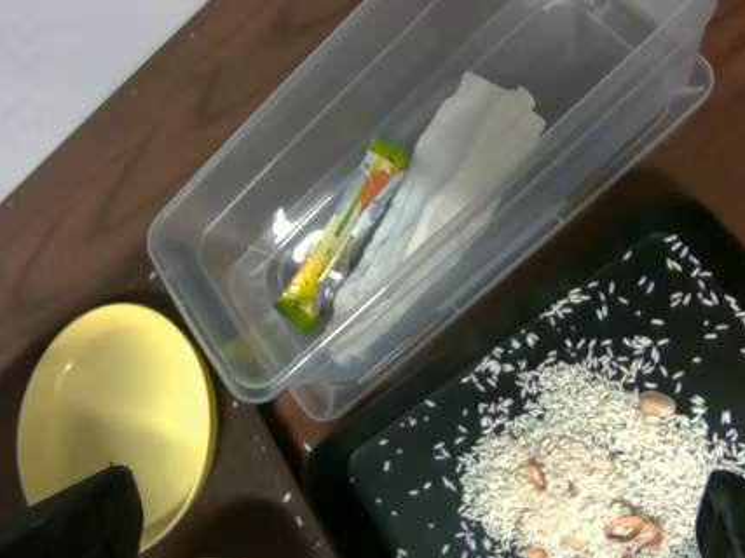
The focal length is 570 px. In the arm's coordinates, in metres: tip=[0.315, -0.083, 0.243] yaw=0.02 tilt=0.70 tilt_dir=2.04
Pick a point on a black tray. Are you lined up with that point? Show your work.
Black tray: pixel (379, 520)
Where the gripper would land if lowered vertically: (564, 450)
Gap right in the picture: about -0.115 m
Gap up in the picture: about -0.045 m
Picture right, in the arm's axes = (cos(yaw), sin(yaw)) = (cos(0.02), sin(0.02)) = (1.000, 0.020)
Picture up, in the arm's axes = (-sin(yaw), cos(yaw)) = (-0.020, 1.000)
Move = gap right * picture right + gap up * picture up = -0.115 * (1.000, 0.020) + (-0.045) * (-0.020, 1.000) = (-0.114, -0.047) m
New position = tip + move = (0.315, -0.083) + (-0.114, -0.047) = (0.201, -0.130) m
Length of the move = sqrt((-0.114)^2 + (-0.047)^2) = 0.123 m
Lined up (within 0.02 m)? 0.123 >= 0.02, so no
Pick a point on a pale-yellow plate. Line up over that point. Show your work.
Pale-yellow plate: pixel (121, 400)
Where the gripper would land if lowered vertically: (564, 450)
Gap right in the picture: about -0.330 m
Gap up in the picture: about 0.032 m
Picture right, in the arm's axes = (cos(yaw), sin(yaw)) = (cos(0.02), sin(0.02)) = (1.000, 0.020)
Picture up, in the arm's axes = (-sin(yaw), cos(yaw)) = (-0.020, 1.000)
Move = gap right * picture right + gap up * picture up = -0.330 * (1.000, 0.020) + 0.032 * (-0.020, 1.000) = (-0.331, 0.025) m
New position = tip + move = (0.315, -0.083) + (-0.331, 0.025) = (-0.016, -0.058) m
Length of the move = sqrt((-0.331)^2 + 0.025^2) = 0.332 m
Lined up to begin with (within 0.02 m)? 0.332 >= 0.02, so no
